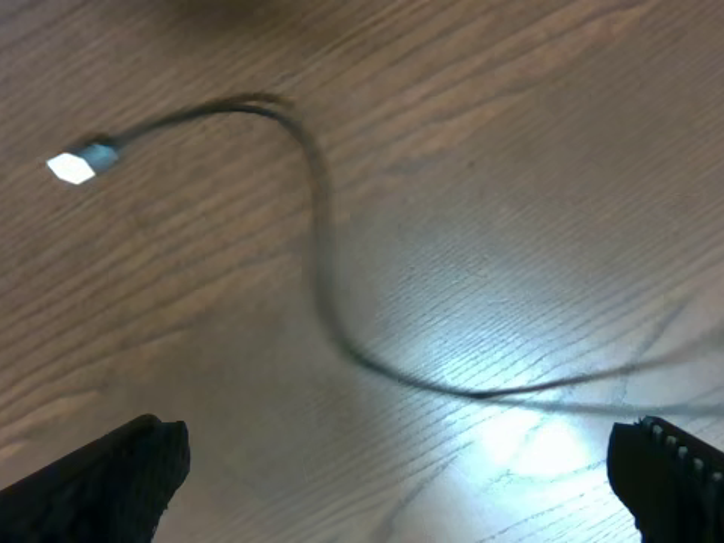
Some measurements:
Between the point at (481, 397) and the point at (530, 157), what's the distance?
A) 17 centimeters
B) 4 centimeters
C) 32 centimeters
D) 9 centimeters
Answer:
A
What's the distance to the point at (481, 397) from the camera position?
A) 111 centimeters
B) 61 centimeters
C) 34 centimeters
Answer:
C
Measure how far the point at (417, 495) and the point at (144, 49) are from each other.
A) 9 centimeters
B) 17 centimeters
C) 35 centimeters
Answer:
C
